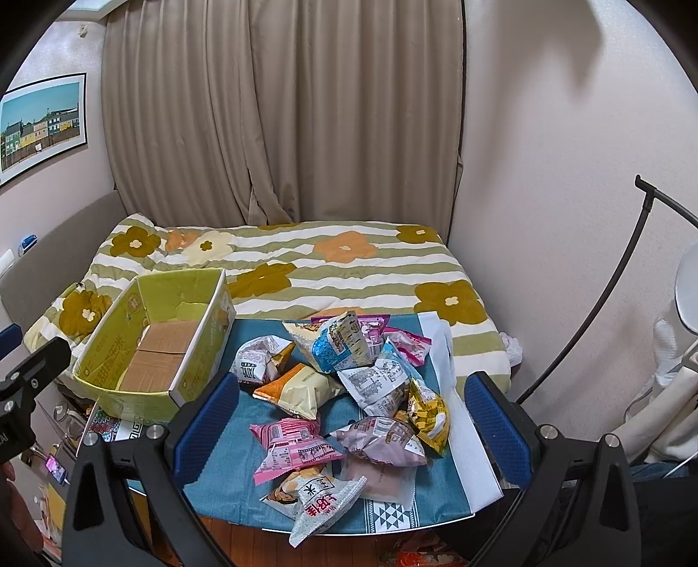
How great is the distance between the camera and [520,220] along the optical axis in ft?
2.831

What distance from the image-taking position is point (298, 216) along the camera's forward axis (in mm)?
1516

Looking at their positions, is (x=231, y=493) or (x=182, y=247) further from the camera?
(x=182, y=247)

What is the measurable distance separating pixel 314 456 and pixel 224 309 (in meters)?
0.324

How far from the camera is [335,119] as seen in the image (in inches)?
48.61

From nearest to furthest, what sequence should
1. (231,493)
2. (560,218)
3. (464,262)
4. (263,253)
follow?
(231,493) → (560,218) → (263,253) → (464,262)

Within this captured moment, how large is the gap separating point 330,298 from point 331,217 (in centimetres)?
78.2

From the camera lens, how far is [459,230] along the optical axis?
1.414 meters

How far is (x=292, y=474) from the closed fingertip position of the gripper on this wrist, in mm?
225

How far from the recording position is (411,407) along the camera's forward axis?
1.209ft

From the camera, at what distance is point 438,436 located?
0.319 m

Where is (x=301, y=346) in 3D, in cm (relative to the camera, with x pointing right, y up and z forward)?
(-7.1, -7.3, 39.2)

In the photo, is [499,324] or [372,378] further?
[499,324]

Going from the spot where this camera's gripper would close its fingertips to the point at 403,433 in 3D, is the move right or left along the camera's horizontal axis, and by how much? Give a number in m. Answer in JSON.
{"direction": "right", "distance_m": 0.063}

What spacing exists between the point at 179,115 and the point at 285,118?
0.694m

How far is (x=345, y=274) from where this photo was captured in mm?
1037

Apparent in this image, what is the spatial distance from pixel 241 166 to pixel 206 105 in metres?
0.461

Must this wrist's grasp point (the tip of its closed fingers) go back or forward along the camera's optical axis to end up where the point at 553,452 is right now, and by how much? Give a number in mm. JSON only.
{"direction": "back", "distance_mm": 73}

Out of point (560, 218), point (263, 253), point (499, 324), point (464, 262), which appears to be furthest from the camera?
point (464, 262)

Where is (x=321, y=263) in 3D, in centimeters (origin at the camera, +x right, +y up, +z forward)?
(-11.4, 14.1, 109.5)

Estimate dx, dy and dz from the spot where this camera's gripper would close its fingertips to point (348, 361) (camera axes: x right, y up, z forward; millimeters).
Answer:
(-2, -57, 257)

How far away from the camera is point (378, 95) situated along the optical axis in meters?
1.186

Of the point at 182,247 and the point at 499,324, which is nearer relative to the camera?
the point at 499,324

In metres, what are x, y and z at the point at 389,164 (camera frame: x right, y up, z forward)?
(0.237, 0.777, 1.408)

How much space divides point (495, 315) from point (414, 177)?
946mm

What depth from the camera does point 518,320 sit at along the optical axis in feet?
2.848

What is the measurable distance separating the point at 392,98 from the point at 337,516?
1.667 m
